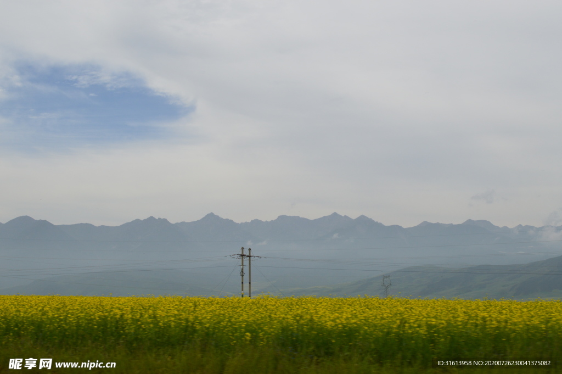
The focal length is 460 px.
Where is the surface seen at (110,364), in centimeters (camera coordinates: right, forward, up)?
(-423, 1141, -440)

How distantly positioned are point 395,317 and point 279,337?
357 cm

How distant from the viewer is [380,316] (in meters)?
13.6

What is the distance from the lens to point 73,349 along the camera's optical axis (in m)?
13.2

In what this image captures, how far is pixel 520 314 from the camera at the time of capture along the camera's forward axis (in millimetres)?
13953

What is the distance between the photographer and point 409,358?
1147 centimetres

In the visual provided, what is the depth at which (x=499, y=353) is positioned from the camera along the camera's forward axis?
11.8 meters

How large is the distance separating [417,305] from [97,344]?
10750 millimetres

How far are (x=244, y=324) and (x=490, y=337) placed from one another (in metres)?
6.70

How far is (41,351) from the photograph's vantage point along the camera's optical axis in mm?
12594

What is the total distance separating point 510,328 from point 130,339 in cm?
1066

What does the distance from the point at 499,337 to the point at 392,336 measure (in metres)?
2.88

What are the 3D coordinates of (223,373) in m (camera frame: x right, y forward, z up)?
(-1.36, 10.84, -4.39)

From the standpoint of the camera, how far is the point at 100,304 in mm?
16859

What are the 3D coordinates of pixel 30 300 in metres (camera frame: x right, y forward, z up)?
(-10.31, 18.94, -4.68)

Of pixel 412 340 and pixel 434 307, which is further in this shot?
pixel 434 307

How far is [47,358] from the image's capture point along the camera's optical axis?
1195 centimetres

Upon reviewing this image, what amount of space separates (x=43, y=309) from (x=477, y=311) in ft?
48.0

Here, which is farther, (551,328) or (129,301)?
(129,301)

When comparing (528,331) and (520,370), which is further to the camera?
(528,331)

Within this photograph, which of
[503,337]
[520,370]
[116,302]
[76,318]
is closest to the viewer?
[520,370]

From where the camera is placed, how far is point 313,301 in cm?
1795

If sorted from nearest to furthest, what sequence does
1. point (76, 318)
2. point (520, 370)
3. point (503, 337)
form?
1. point (520, 370)
2. point (503, 337)
3. point (76, 318)
